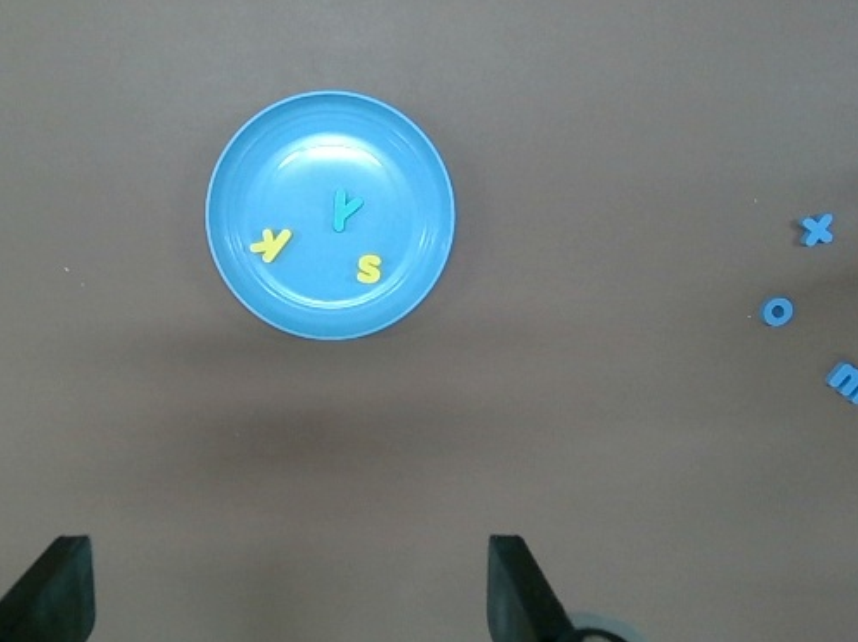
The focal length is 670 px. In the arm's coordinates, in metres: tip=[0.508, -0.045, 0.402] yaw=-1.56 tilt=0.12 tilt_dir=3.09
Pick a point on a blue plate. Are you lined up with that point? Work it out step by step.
Blue plate: at (332, 213)
Spot straight below the gripper: (326, 270)
Gap right in the picture ≈ 0.007 m
Gap up in the picture ≈ 0.047 m
Picture right, in the arm's axes = (cos(yaw), sin(yaw)) = (cos(-1.56), sin(-1.56)) = (0.011, -1.000)
Picture up, in the arm's axes = (-sin(yaw), cos(yaw)) = (1.000, 0.011)
Move = gap right · picture right + gap up · picture up = 0.007 · (0.011, -1.000) + 0.047 · (1.000, 0.011) = (0.047, -0.006) m
New position = tip + move = (0.508, -0.045) + (0.047, -0.006) = (0.555, -0.051) m
Distance to move = √(0.047² + (-0.006)²) = 0.047 m
Lined up (within 0.02 m)? 0.047 ≥ 0.02, so no
